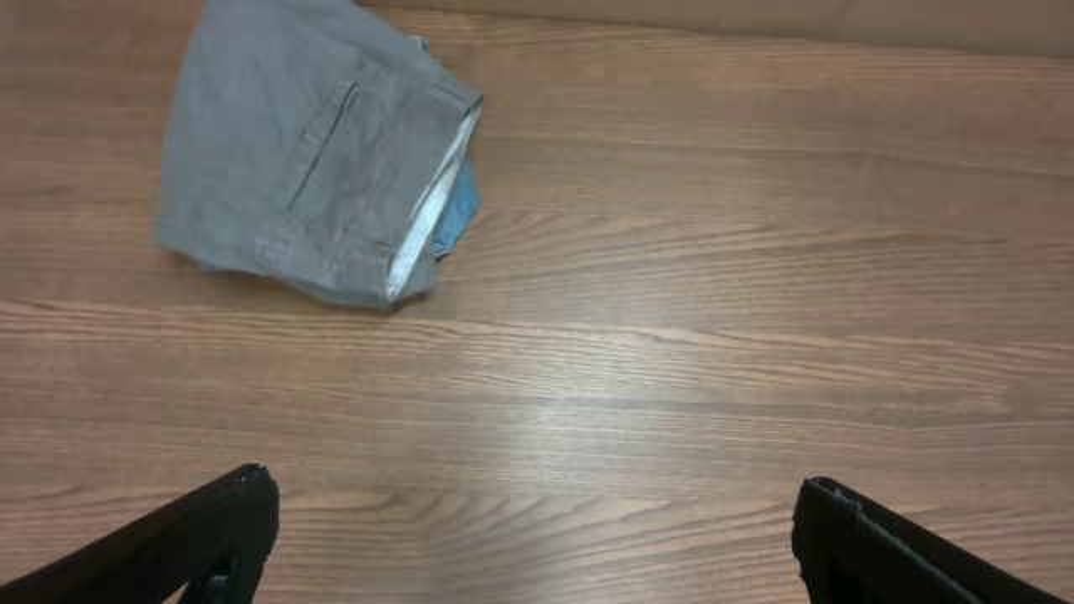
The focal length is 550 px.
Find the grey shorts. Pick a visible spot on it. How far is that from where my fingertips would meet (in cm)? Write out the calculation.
Where the fingertips would meet: pixel (533, 496), depth: about 9.5 cm
Grey shorts: pixel (326, 116), depth: about 47.6 cm
Ahead = object depth - fingertip depth = 47.6 - 9.5 = 38.1 cm
Right of the fingertips: about -18.5 cm
Down from the fingertips: about -19.8 cm
Total distance = sqrt(ahead^2 + right^2 + down^2) = sqrt(38.1^2 + (-18.5)^2 + (-19.8)^2) = 46.8 cm
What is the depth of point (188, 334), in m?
0.512
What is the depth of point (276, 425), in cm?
49.5
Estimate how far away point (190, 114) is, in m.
0.462
